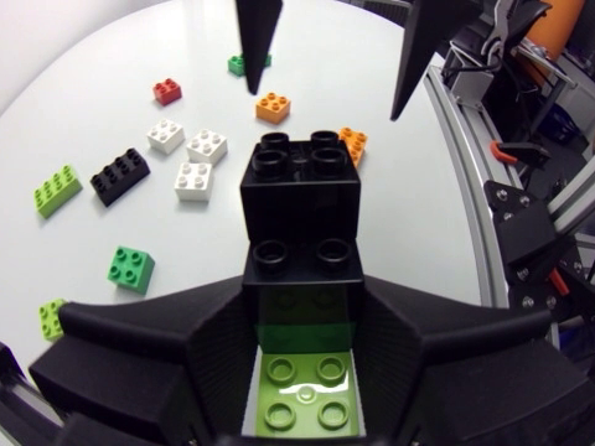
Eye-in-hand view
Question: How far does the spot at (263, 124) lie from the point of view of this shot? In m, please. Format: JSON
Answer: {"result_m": 0.320}

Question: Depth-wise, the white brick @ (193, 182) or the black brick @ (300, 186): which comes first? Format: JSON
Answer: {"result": "black brick"}

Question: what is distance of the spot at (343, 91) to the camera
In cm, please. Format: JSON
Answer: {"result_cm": 37.5}

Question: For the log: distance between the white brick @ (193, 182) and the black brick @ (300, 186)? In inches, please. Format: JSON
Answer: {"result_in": 7.6}

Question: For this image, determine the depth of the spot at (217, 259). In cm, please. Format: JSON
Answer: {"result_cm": 23.0}

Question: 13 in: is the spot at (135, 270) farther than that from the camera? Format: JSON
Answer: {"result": false}

